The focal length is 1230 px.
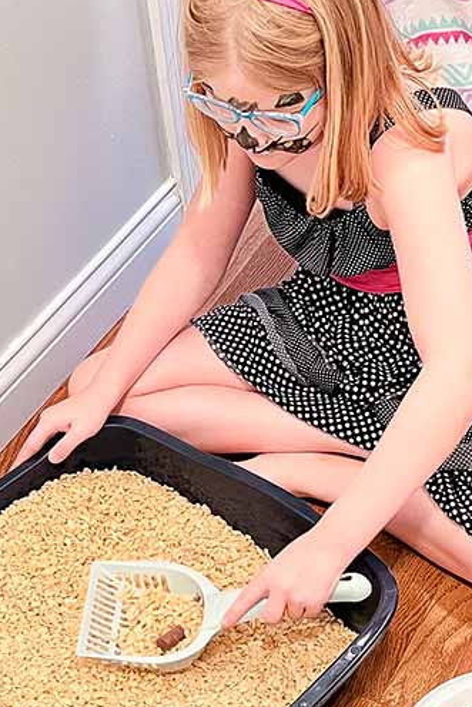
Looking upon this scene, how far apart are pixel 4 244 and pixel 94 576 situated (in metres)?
0.49

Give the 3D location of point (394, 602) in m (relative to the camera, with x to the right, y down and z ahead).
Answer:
(0.15, 0.24, 1.18)

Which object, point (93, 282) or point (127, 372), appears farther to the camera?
point (93, 282)

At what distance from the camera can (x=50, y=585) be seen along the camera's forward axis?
130cm

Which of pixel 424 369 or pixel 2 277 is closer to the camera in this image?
pixel 424 369

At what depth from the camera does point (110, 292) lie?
5.78 feet

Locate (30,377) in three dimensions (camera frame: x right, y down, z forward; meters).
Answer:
(-0.27, 0.03, 1.63)

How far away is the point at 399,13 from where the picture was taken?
156 centimetres

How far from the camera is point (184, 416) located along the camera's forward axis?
1.47 metres

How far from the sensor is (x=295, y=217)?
1364 millimetres

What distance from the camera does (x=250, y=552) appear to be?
4.35 feet

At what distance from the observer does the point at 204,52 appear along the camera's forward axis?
1.10 m

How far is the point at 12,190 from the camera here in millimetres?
1539

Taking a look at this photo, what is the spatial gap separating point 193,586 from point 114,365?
0.31m

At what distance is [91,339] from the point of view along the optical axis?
175 centimetres

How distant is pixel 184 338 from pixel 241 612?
17.3 inches

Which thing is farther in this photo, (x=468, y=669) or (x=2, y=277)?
(x=2, y=277)

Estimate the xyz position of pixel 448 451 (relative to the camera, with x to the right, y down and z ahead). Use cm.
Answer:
(21, 10, 121)

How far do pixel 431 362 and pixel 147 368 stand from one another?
0.42 metres

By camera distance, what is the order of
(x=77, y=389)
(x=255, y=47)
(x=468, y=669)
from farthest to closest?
(x=77, y=389) → (x=468, y=669) → (x=255, y=47)

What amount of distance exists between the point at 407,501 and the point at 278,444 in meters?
0.22

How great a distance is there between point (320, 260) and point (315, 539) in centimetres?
37

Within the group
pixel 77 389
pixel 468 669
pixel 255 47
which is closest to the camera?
pixel 255 47
